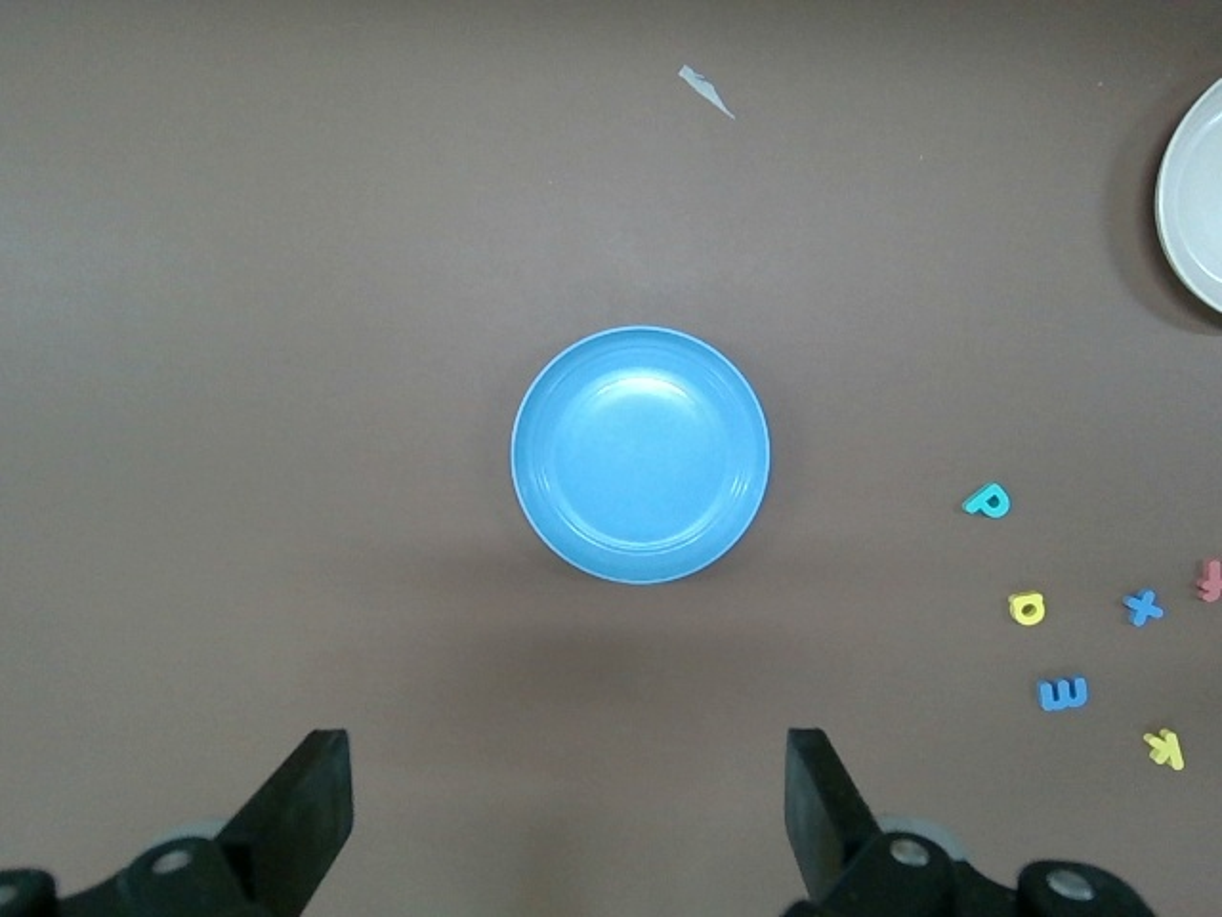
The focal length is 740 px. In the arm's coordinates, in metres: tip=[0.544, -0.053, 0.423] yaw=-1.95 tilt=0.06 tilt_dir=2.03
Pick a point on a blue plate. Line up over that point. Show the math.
Blue plate: at (638, 453)
Where the gripper would land: (626, 473)
Offset right in the image ≈ 0.010 m
Offset up in the image ≈ 0.016 m
Image right, in the arm's axes = (cos(yaw), sin(yaw)) = (cos(-1.95), sin(-1.95)) = (-0.370, -0.929)
Image up, in the arm's axes = (-sin(yaw), cos(yaw)) = (0.929, -0.370)
Move = offset right × image right + offset up × image up = 0.010 × (-0.370, -0.929) + 0.016 × (0.929, -0.370) = (0.011, -0.015) m
Goal = tip + move = (0.544, -0.053) + (0.011, -0.015) = (0.555, -0.068) m
Distance to move = √(0.011² + (-0.015)²) = 0.019 m
Lined up before the move (within 0.02 m)? 0.019 < 0.02, so yes
